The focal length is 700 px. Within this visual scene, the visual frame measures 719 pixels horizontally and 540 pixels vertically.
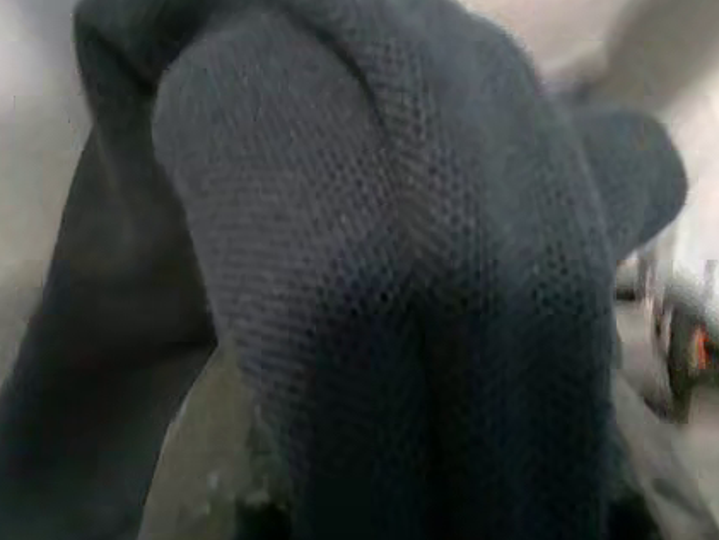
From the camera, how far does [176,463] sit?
67mm

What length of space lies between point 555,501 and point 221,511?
28 millimetres

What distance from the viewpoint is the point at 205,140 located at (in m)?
0.060

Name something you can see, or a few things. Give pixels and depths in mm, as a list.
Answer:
- black garment [383, 299]: 55 mm

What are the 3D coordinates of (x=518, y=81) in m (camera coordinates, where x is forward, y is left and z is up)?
(0.064, -0.015, 0.017)

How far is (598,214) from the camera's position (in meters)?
0.062

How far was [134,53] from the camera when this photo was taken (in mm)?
73

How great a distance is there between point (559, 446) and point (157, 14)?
0.186ft

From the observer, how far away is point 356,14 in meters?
0.059

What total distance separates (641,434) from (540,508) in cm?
2.0

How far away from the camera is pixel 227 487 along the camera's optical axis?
0.062 m

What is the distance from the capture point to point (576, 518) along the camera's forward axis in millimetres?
60

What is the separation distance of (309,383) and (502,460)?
1.7 centimetres

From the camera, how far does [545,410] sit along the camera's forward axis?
0.059 metres

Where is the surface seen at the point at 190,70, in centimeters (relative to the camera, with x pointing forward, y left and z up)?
(6.3, 1.6, 1.8)
